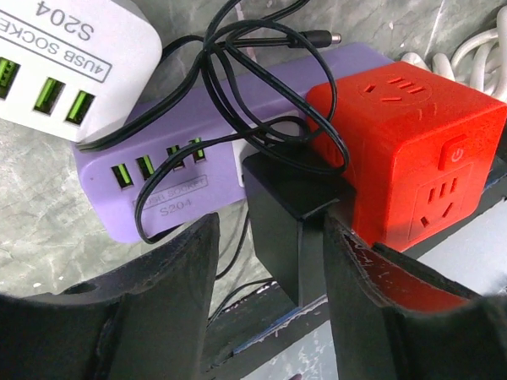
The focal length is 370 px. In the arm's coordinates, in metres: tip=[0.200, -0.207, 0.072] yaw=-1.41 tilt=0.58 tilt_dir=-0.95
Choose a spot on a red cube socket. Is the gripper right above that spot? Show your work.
Red cube socket: pixel (419, 126)
Going straight down, the gripper lands at: (257, 205)
Gap right in the image ≈ 0.050 m
Gap up in the image ≈ 0.041 m
Image right, in the arm's axes = (cos(yaw), sin(yaw)) = (cos(-1.41), sin(-1.41)) = (0.160, -0.987)
Image up, in the arm's axes = (-sin(yaw), cos(yaw)) = (0.987, 0.160)
Move = gap right · image right + gap up · image up = 0.050 · (0.160, -0.987) + 0.041 · (0.987, 0.160) = (0.048, -0.043) m
New position = tip + move = (0.200, -0.207) + (0.048, -0.043) = (0.248, -0.250) m
Distance to move = √(0.048² + (-0.043)²) = 0.064 m
Lined up (within 0.02 m)? 0.064 ≥ 0.02, so no
